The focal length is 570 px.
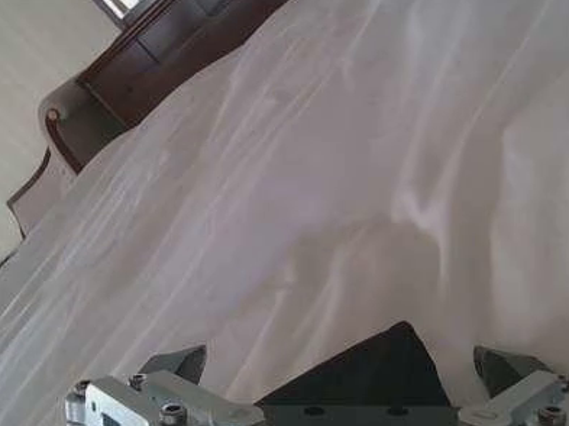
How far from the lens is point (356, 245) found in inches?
12.00

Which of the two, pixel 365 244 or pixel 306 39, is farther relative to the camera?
pixel 306 39

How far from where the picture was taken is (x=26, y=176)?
376.4 centimetres

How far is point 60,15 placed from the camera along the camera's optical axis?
3293mm

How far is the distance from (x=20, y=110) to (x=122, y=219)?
3251 millimetres

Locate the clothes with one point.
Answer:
[367,387]

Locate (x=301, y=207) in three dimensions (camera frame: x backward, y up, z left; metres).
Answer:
(-0.384, 0.003, -0.012)

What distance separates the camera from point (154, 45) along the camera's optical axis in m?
2.881

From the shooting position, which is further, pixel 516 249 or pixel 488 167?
pixel 488 167

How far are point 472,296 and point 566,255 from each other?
0.039m

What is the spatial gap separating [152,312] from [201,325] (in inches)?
3.14

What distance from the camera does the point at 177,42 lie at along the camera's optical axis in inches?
112.97

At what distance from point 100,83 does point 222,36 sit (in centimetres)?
67.8

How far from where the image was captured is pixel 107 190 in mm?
994

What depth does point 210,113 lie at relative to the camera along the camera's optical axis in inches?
34.29

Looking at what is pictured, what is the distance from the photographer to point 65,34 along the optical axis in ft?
10.971

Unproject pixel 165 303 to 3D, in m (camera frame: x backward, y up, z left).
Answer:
(-0.411, -0.065, 0.085)

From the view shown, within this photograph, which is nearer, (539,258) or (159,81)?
(539,258)
